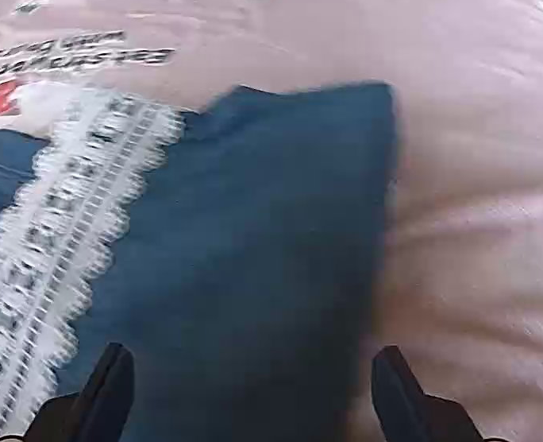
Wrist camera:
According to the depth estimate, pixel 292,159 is twenty-two centimetres from the camera.
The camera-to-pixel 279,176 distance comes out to twenty-one centimetres.
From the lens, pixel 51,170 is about twenty-two centimetres away.
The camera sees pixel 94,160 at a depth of twenty-two centimetres.
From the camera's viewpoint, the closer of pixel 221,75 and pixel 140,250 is pixel 140,250.
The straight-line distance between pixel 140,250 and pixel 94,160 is six centimetres.
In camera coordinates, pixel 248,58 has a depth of thirty-four centimetres.
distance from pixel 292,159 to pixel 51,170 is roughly twelve centimetres
